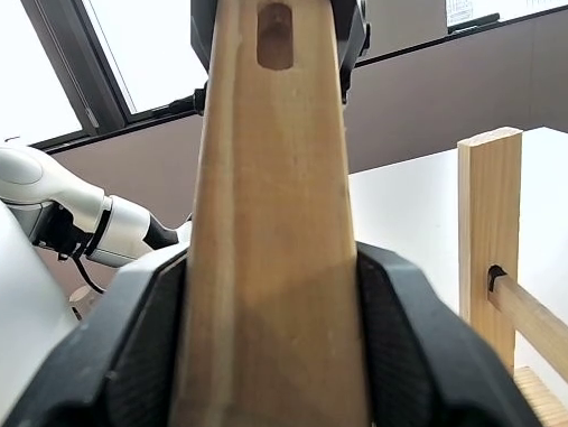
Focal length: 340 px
Estimate how far from the lens the spot at pixel (281, 372) is. -> The camera is 70 mm from the spot at pixel (281, 372).
Depth reading at the spot at pixel (64, 210)? -> Depth: 360 mm.
Please identify which of the spot at pixel (175, 274) and the spot at pixel (236, 113) is nearest the camera. -> Looks like the spot at pixel (175, 274).
Which one is more in the foreground, the spot at pixel (296, 42) or the spot at pixel (340, 343)? -> It's the spot at pixel (340, 343).
distance camera the spot at pixel (254, 356) -> 72 mm from the camera.
Estimate how far the spot at pixel (340, 343) lies from the spot at pixel (175, 274) in the physical scene. -> I get 40 mm.
Give me the direct distance from the spot at pixel (236, 113) to the spot at pixel (296, 42). -> approx 33 mm
what's the real distance the spot at pixel (254, 356) to the spot at pixel (64, 210) -> Close to 367 mm.
